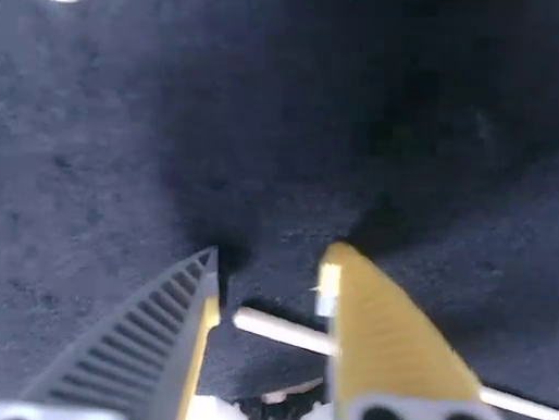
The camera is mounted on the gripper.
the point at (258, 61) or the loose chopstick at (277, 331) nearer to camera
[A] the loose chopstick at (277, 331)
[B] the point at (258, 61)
B
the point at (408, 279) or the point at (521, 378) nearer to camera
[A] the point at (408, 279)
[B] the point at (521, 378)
A
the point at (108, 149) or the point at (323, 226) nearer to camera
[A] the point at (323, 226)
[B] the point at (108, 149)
B
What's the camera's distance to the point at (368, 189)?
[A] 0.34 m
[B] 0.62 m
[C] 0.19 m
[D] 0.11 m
D
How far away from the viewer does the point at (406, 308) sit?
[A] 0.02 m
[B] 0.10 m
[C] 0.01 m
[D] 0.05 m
B
